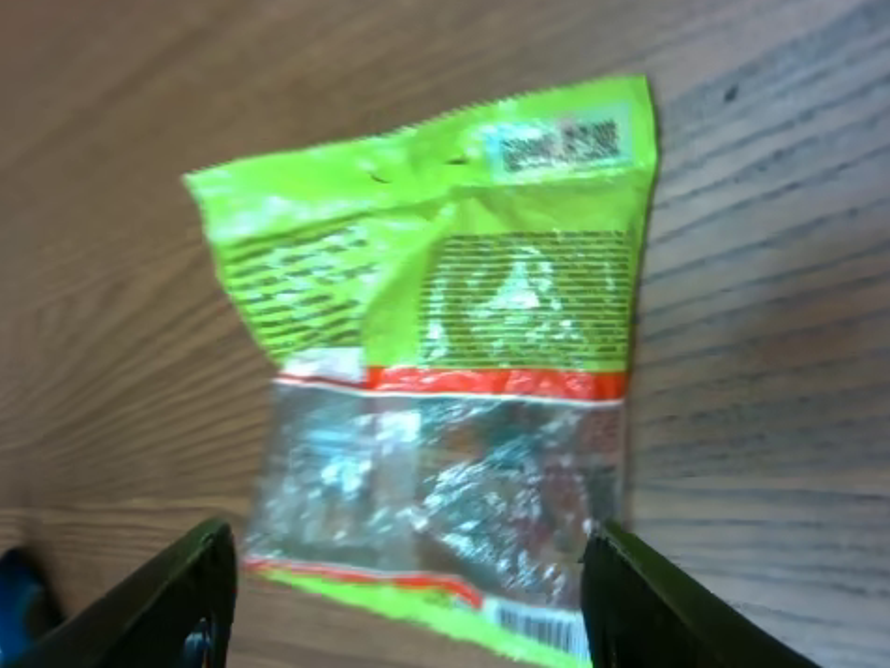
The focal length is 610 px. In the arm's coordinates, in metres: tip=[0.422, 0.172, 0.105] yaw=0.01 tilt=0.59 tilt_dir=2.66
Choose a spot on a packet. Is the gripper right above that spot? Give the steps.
Packet: pixel (449, 350)
Where the gripper would land: (573, 405)
Error right in the picture ≈ -0.035 m
Error up in the picture ≈ 0.014 m
Picture right, in the arm's axes = (cos(yaw), sin(yaw)) = (cos(0.01), sin(0.01)) = (1.000, 0.010)
Picture up, in the arm's axes = (-sin(yaw), cos(yaw)) = (-0.010, 1.000)
Move = error right · picture right + error up · picture up = -0.035 · (1.000, 0.010) + 0.014 · (-0.010, 1.000) = (-0.035, 0.014) m
Goal = tip + move = (0.422, 0.172) + (-0.035, 0.014) = (0.387, 0.186) m
Distance to move = √((-0.035)² + 0.014²) = 0.038 m
Lined up (within 0.02 m)? 0.038 ≥ 0.02, so no
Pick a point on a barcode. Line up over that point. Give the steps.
Barcode: pixel (539, 633)
Where the gripper would land: (573, 405)
Error right in the picture ≈ -0.006 m
Error up in the picture ≈ -0.074 m
Picture right, in the arm's axes = (cos(yaw), sin(yaw)) = (cos(0.01), sin(0.01)) = (1.000, 0.010)
Picture up, in the arm's axes = (-sin(yaw), cos(yaw)) = (-0.010, 1.000)
Move = error right · picture right + error up · picture up = -0.006 · (1.000, 0.010) + (-0.074) · (-0.010, 1.000) = (-0.005, -0.074) m
Goal = tip + move = (0.422, 0.172) + (-0.005, -0.074) = (0.417, 0.098) m
Distance to move = √((-0.005)² + (-0.074)²) = 0.074 m
Already lined up (within 0.02 m)? 0.074 ≥ 0.02, so no
